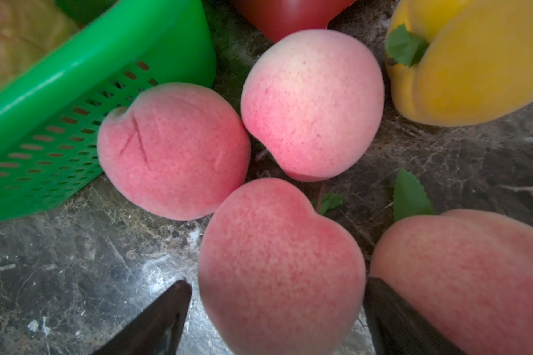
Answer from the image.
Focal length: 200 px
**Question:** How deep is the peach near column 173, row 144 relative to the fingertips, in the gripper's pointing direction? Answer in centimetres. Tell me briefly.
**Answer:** The peach near column 173, row 144: 2.0 cm.

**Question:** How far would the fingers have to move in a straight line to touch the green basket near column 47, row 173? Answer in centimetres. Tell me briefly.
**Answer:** Around 14.7 cm to the green basket near column 47, row 173.

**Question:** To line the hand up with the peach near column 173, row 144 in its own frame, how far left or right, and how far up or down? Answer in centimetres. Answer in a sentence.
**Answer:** Go 4.6 cm to the left and 6.0 cm up.

